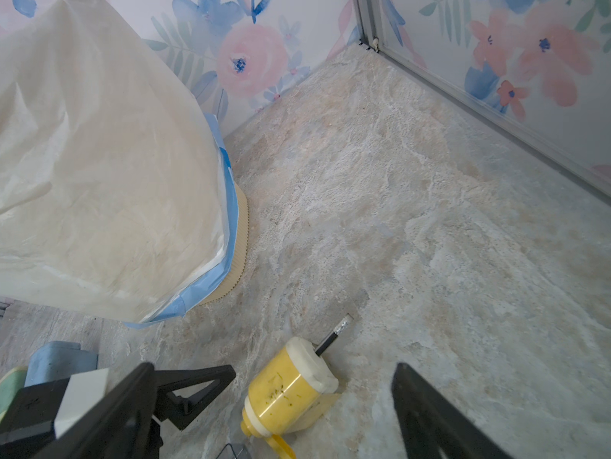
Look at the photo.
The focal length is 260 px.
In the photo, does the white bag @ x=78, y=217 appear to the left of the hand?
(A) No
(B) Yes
B
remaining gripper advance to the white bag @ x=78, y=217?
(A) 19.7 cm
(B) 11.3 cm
B
